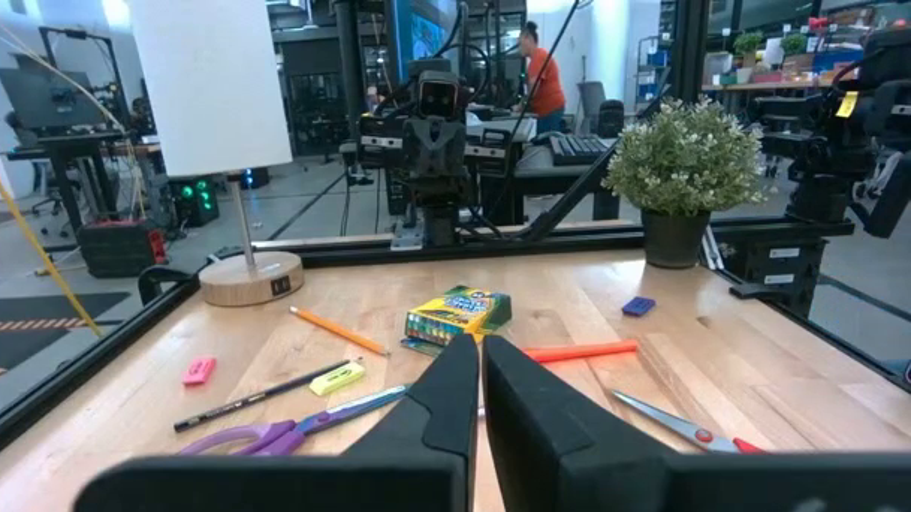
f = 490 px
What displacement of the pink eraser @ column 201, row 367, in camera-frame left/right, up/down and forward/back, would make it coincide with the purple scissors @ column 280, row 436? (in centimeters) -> 11.3 centimetres right / 3.1 centimetres down / 10.8 centimetres back.
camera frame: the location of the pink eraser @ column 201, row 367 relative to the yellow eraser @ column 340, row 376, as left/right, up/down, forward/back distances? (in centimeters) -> 14.3 centimetres left / 0.3 centimetres up / 2.7 centimetres forward.
